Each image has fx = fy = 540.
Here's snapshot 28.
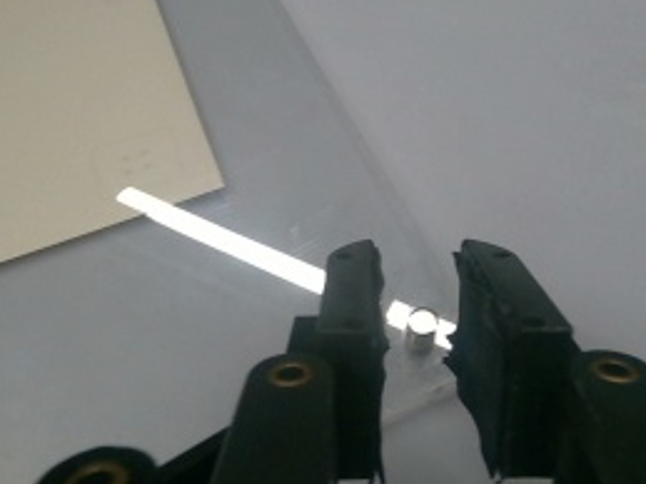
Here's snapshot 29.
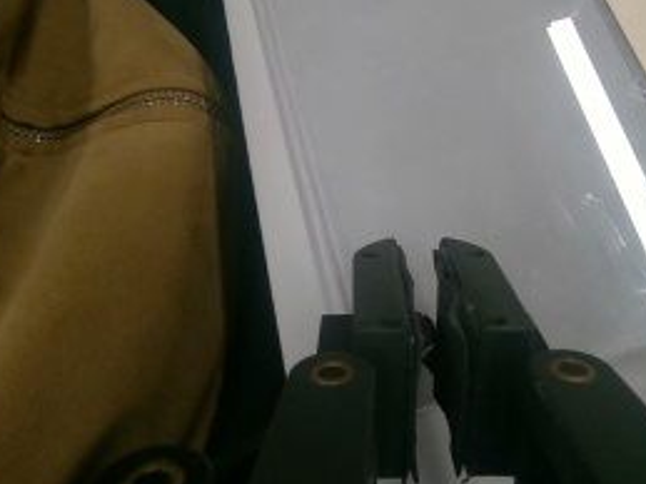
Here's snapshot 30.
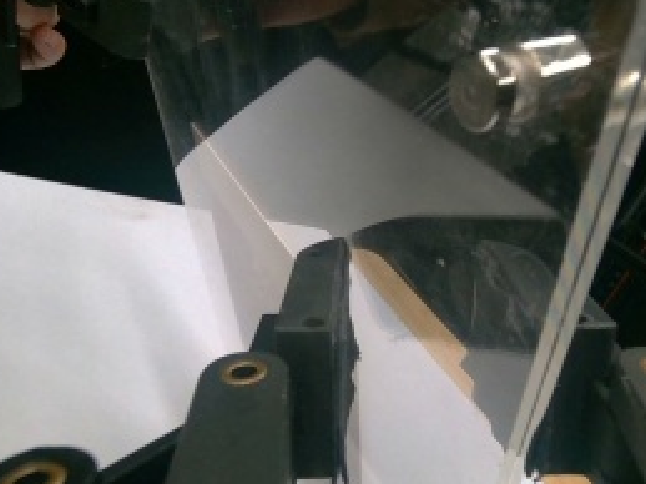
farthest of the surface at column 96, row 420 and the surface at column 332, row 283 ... The surface at column 96, row 420.
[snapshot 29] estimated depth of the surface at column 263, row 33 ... 6.7 inches.
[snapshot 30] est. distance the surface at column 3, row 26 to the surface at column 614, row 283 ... 83.4 inches.
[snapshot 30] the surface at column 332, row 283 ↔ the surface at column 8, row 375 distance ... 12.9 inches.
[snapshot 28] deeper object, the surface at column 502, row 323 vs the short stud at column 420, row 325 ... The short stud at column 420, row 325.
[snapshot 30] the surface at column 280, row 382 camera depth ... 2.8 inches.
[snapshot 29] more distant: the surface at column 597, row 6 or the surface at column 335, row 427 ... The surface at column 597, row 6.
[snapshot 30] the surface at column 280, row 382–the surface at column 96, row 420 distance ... 12.4 inches.
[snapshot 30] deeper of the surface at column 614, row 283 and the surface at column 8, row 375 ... The surface at column 614, row 283.
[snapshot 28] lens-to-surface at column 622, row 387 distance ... 2.5 inches.
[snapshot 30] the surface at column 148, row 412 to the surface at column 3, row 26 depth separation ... 4.4 inches.
